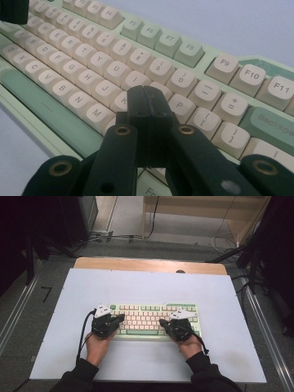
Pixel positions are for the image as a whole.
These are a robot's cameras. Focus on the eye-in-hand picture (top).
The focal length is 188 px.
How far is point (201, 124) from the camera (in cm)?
11.9
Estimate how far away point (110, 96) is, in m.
0.14
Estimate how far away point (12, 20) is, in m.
0.15
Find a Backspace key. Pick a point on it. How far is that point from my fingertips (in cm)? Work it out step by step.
Where the fingertips would meet: at (144, 114), depth ≈ 11.2 cm
Backspace key: at (280, 129), depth ≈ 10.9 cm
Ahead = object depth - fingertip depth = 10.9 - 11.2 = -0.3 cm
Right of the fingertips ≈ 8.0 cm
Down from the fingertips ≈ 0.9 cm
Total distance = √(ahead² + right² + down²) = √((-0.3)² + 8.0² + 0.9²) = 8.1 cm
